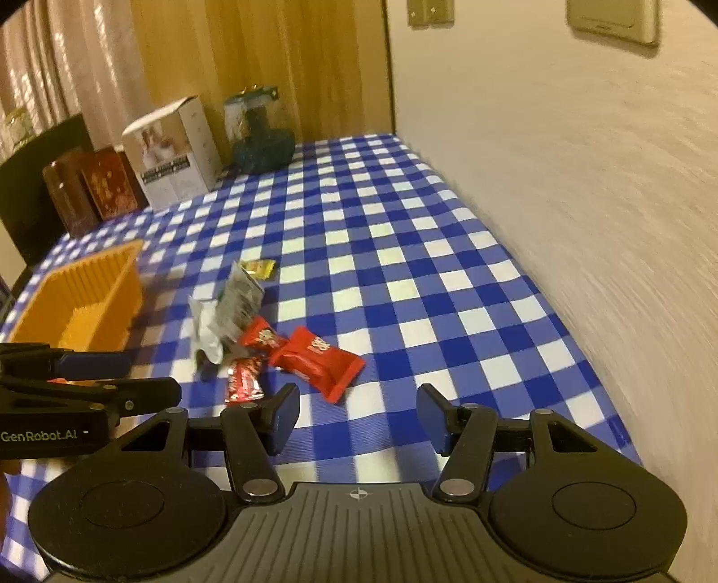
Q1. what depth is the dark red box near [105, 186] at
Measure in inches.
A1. approximately 20.4 in

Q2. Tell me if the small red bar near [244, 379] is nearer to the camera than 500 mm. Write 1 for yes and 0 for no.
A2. 1

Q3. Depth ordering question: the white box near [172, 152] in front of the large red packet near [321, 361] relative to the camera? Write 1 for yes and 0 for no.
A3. 0

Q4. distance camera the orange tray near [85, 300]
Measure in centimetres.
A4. approximately 37.2 cm

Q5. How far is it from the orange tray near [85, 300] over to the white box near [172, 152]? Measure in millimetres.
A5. approximately 302 mm

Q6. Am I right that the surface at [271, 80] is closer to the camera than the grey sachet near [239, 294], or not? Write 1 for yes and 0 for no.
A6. 0

